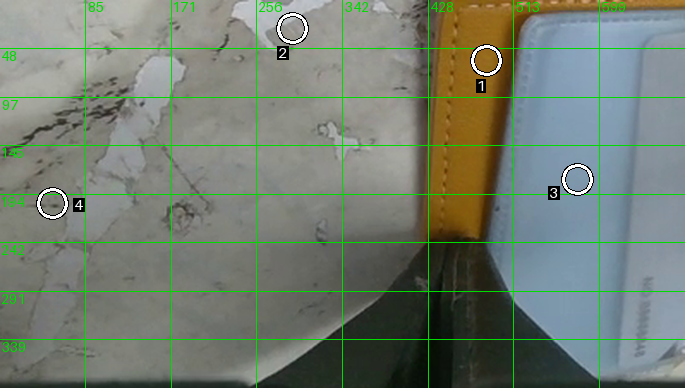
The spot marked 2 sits 123 millimetres from the camera.
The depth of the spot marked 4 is 130 millimetres.
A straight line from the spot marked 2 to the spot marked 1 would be 34 millimetres long.
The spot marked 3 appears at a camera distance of 142 millimetres.
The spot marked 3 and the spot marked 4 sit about 93 millimetres from each other.
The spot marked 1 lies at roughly 129 millimetres from the camera.
